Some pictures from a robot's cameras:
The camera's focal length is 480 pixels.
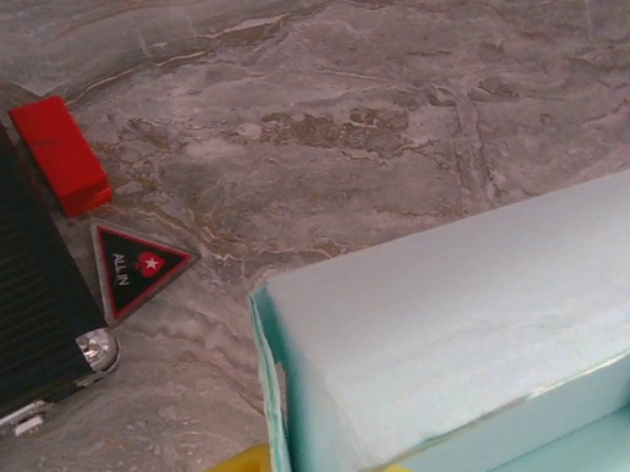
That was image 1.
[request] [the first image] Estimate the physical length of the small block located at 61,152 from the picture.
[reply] roughly 2.6in
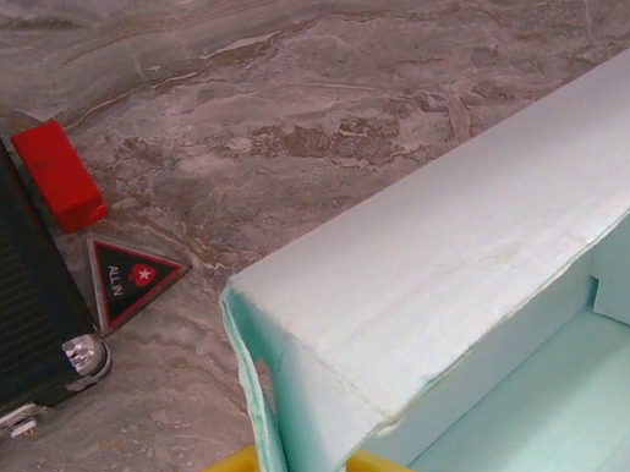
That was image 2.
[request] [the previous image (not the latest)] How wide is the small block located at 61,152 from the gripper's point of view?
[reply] roughly 1.2in
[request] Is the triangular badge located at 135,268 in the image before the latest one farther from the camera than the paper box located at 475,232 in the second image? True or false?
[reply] true
